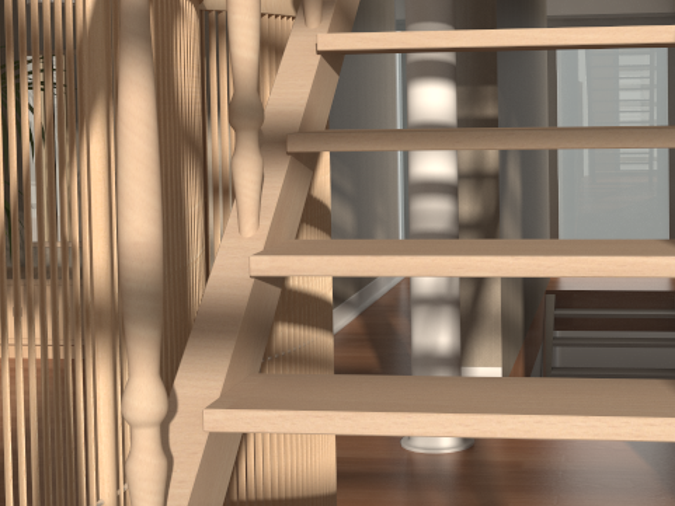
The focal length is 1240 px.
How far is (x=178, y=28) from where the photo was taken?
6.57 feet

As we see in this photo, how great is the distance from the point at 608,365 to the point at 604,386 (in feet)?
31.3

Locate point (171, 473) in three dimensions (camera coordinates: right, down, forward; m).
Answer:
(-0.21, 0.28, 1.63)

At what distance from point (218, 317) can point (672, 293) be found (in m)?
7.50

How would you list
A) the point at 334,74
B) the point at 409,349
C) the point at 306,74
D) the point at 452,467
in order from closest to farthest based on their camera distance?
the point at 306,74, the point at 334,74, the point at 452,467, the point at 409,349

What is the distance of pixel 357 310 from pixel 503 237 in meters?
2.42

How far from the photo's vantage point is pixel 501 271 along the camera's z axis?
1.73 metres

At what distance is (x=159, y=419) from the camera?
152 centimetres

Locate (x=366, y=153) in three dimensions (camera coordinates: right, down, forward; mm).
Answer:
(206, -696, 8689)

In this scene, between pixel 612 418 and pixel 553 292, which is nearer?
pixel 612 418

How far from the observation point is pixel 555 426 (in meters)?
1.53

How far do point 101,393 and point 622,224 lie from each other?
29.6ft

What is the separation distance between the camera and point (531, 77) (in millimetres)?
7795

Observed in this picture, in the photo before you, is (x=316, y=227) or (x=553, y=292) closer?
(x=316, y=227)

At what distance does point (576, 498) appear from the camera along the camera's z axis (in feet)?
14.4

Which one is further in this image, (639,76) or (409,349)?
(639,76)

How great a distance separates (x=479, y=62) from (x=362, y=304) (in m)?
3.02

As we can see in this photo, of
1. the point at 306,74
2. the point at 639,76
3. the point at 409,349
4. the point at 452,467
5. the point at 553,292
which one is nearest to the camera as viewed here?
the point at 306,74

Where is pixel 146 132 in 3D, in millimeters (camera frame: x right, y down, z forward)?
(-222, -142, 1475)

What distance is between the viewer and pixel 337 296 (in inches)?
310

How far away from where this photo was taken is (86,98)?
1713 millimetres

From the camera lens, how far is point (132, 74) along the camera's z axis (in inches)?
57.7

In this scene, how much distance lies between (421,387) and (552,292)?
7.48 meters
